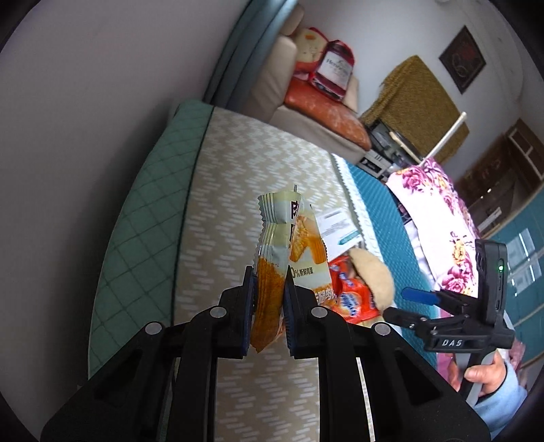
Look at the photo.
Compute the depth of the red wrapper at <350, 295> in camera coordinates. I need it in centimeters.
20.8 centimeters

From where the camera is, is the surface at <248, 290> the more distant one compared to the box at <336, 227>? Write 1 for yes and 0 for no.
0

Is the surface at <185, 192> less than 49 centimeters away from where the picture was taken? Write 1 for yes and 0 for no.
1

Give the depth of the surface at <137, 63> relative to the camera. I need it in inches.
6.5 inches

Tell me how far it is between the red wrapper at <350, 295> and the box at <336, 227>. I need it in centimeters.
10.3 centimeters

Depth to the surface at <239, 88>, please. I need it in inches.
32.5 inches

